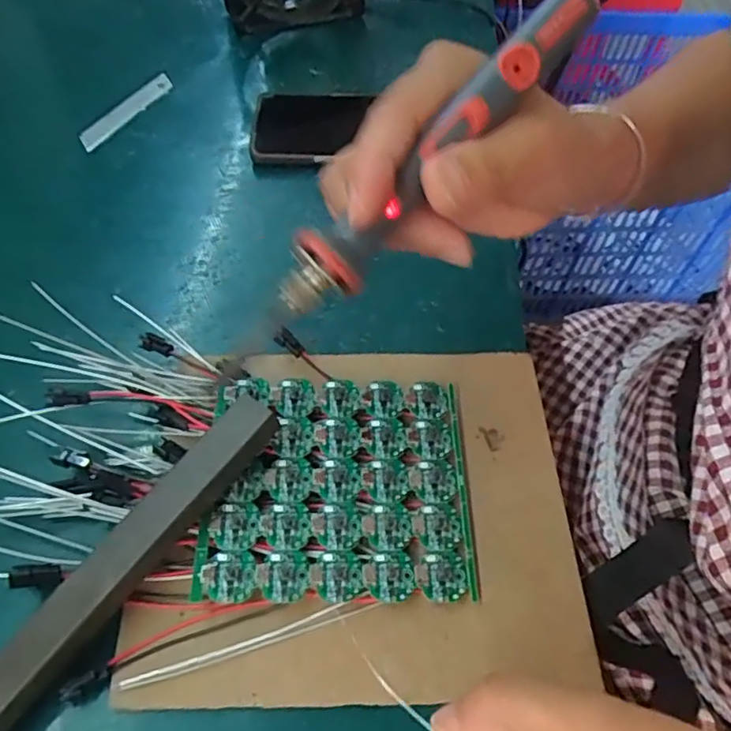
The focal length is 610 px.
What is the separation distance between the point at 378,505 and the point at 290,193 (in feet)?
0.774

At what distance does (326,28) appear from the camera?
0.538 meters

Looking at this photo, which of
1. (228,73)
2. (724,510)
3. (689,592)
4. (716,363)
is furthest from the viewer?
(228,73)

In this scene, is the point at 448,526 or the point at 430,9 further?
the point at 430,9

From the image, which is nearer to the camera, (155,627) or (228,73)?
(155,627)

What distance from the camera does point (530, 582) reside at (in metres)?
0.269

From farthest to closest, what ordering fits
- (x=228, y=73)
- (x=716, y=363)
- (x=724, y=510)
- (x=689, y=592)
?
(x=228, y=73) → (x=689, y=592) → (x=716, y=363) → (x=724, y=510)

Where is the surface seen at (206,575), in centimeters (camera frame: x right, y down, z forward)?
(-6.6, 8.7, 25.3)

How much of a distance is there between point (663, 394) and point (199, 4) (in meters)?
0.530

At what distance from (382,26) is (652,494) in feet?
1.444

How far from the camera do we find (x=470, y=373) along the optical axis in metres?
0.335

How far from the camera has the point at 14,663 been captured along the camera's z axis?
0.229m

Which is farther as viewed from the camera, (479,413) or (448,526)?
(479,413)

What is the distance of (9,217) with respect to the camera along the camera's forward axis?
40.2 centimetres

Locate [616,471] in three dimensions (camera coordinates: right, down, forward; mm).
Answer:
(147, 62, 358)

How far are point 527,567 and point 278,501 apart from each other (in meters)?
0.116

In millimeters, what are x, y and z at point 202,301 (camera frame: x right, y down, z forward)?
(-96, -38, 360)

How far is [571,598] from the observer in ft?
0.864

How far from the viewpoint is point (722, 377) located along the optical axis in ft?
0.835

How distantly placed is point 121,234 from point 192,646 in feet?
0.866

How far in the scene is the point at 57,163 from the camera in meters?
0.439

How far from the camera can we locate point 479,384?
1.087 ft

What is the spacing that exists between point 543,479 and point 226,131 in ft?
1.144
